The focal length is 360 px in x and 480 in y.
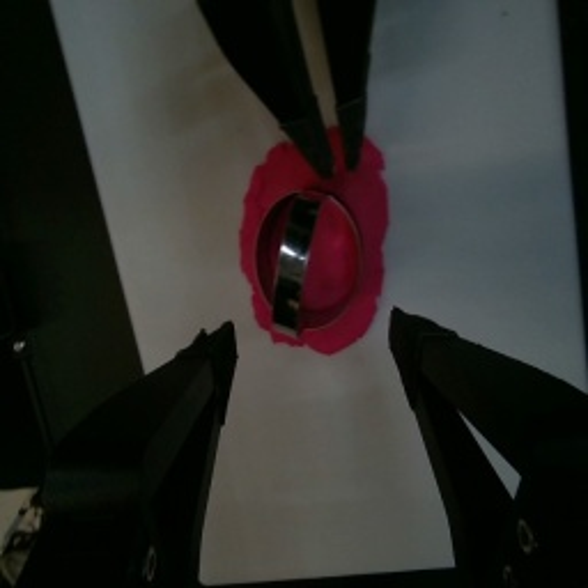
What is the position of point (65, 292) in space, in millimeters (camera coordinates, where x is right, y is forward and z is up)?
(-167, 263, 1)

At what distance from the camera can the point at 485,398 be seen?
8.5 cm

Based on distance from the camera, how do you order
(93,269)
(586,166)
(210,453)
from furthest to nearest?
(93,269), (586,166), (210,453)

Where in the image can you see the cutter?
(311, 242)

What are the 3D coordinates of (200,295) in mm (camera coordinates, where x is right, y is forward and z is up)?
(-60, 238, 0)

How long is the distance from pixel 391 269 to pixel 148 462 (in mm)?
165

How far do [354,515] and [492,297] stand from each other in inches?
5.31

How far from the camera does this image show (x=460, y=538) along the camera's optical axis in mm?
102

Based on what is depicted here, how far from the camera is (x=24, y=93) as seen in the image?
0.247m

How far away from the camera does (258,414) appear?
0.241m

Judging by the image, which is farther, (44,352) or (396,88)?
(44,352)

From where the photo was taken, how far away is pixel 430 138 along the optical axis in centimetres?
19.5

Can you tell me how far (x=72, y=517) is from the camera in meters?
0.070

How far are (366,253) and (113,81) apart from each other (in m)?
0.182

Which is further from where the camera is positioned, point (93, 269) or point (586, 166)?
point (93, 269)

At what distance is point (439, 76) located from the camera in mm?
190

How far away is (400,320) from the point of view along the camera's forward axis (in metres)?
0.136

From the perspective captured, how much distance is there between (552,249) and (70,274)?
1.012ft
